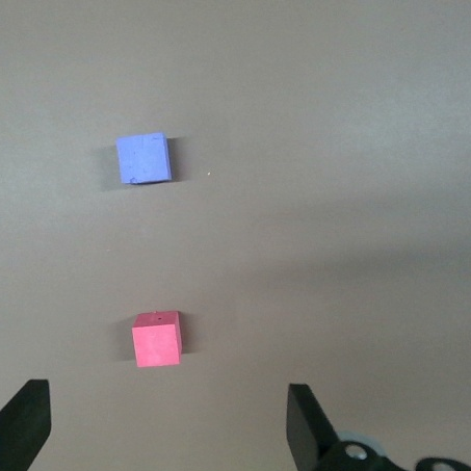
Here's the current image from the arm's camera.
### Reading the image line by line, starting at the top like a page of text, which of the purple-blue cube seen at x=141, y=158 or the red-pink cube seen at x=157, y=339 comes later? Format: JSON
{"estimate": "the red-pink cube"}

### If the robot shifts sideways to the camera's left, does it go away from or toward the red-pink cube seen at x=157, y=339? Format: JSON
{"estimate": "toward"}

